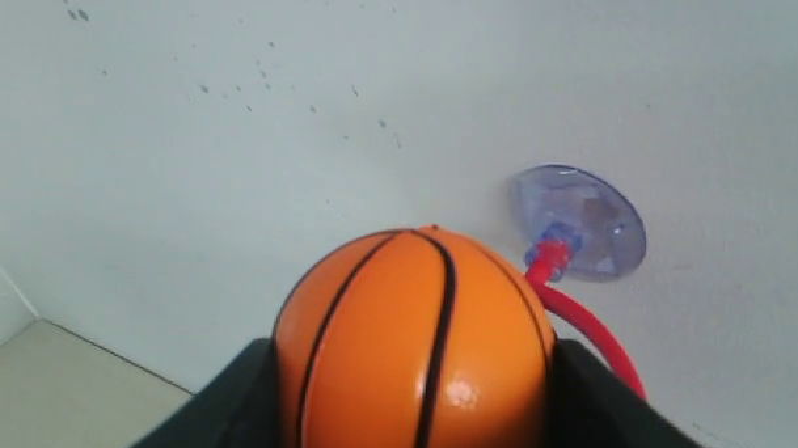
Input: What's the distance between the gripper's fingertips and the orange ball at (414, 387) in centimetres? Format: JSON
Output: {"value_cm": 2.5}
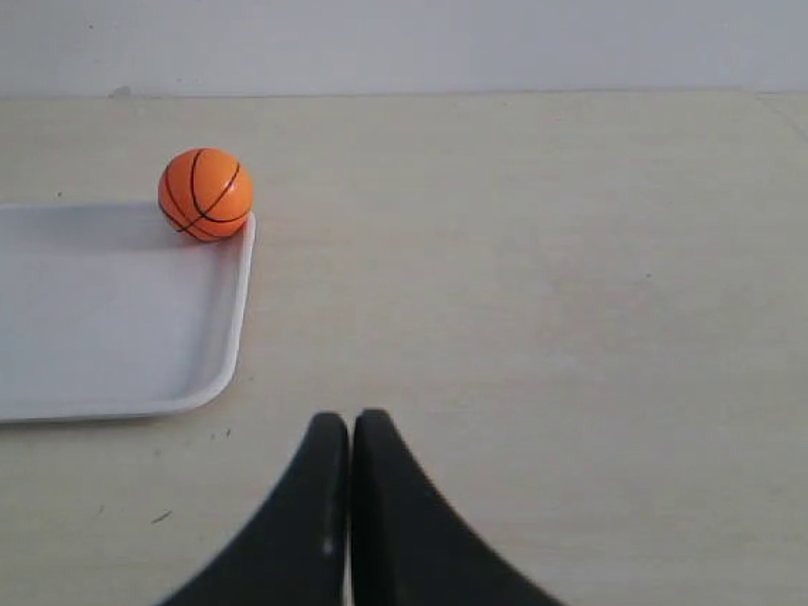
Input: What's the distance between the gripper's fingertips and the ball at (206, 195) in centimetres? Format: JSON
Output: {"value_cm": 32.7}
